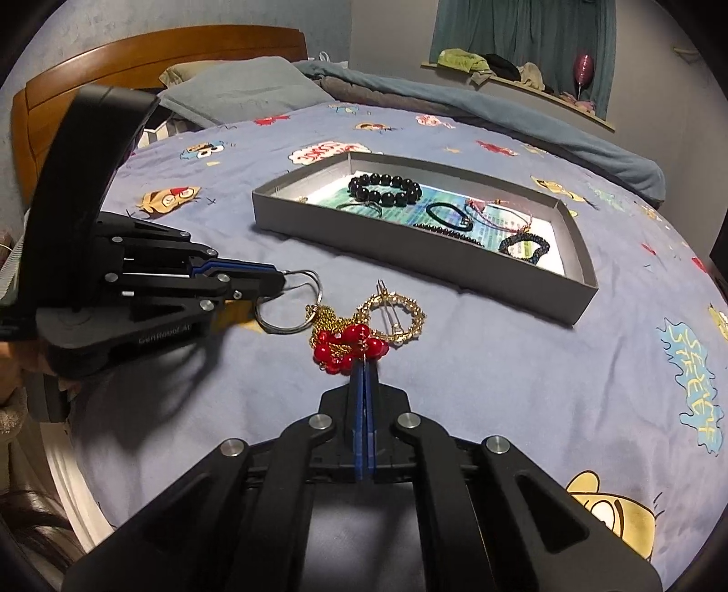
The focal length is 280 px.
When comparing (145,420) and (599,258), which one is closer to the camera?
(145,420)

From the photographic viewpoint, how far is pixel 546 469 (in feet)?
0.304

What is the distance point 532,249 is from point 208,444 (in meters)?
0.295

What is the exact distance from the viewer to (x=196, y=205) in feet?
0.910

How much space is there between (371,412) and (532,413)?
0.295 ft

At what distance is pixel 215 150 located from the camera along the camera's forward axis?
46.9cm

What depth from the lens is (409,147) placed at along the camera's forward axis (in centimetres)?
50.4

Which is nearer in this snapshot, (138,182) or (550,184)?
(138,182)

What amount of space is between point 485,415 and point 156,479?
0.164 meters

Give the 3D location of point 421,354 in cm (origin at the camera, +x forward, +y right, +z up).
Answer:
(14.4, 3.2, -2.9)

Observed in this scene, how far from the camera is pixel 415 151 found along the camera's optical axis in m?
0.478

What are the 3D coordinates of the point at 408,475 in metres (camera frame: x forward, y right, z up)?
(0.066, 0.013, -0.049)

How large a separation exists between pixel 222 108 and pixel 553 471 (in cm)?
100.6

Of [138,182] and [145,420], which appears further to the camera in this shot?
[138,182]

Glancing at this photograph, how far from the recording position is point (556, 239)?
24.8cm

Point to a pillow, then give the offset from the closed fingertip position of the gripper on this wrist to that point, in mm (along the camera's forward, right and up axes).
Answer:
(241,91), offset (582, -414, 754)

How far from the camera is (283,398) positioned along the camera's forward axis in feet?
0.420

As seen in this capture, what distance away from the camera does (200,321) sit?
113 mm
